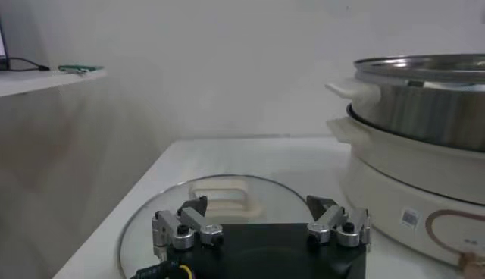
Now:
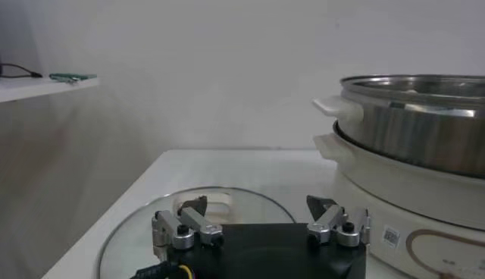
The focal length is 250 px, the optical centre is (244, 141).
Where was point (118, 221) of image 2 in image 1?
[133, 210]
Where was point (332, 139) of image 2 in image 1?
[346, 122]
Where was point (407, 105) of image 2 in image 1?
[426, 83]
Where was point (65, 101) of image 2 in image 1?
[73, 94]
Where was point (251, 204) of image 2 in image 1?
[264, 190]
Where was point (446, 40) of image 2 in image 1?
[461, 18]
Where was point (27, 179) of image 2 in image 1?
[40, 173]
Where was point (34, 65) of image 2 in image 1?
[41, 59]
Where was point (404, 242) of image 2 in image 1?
[423, 224]
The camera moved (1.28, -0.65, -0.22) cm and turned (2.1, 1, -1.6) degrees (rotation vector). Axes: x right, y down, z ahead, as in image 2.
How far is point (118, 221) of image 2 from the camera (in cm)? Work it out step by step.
In image 1: (133, 210)
Lens distortion: small
With the camera's turn undone = (133, 210) rotated by (-2.1, -1, 1.6) degrees = (124, 217)
Shift in x = 124 - 118 = 6 px, too small to triangulate
Depth by eye ≈ 41.2 cm
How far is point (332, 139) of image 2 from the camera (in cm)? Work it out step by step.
In image 1: (346, 122)
Lens distortion: small
With the camera's turn undone = (346, 122) rotated by (-2.1, -1, 1.6) degrees = (341, 134)
Shift in x = 341 - 332 = 9 px, too small to triangulate
Depth by eye ≈ 36.8 cm
